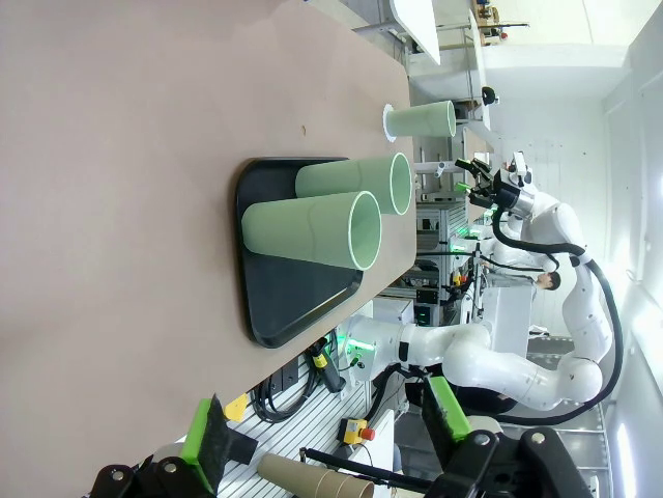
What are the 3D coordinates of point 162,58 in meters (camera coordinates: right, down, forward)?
(-0.180, -0.206, 0.330)

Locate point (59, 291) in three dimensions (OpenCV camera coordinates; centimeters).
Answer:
(-23.4, 3.1, 26.1)

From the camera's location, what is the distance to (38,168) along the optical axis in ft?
0.773

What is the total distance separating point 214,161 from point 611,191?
17.218ft

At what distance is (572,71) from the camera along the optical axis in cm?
301.2

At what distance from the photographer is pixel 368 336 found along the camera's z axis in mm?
1023

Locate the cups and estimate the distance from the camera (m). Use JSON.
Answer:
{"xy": [312, 229], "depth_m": 0.399}

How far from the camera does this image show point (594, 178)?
405.6cm

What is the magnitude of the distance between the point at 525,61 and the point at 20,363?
4.243 metres

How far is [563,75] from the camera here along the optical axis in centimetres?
316.3

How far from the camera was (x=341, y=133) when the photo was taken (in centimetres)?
67.3

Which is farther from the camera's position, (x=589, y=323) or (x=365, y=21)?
(x=365, y=21)

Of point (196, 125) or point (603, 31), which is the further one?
point (603, 31)

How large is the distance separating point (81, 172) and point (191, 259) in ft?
0.521

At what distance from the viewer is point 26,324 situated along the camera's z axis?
9.13 inches

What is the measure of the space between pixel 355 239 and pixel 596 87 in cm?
449.0

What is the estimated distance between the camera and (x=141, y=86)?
314 millimetres

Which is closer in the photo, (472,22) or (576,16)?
(472,22)
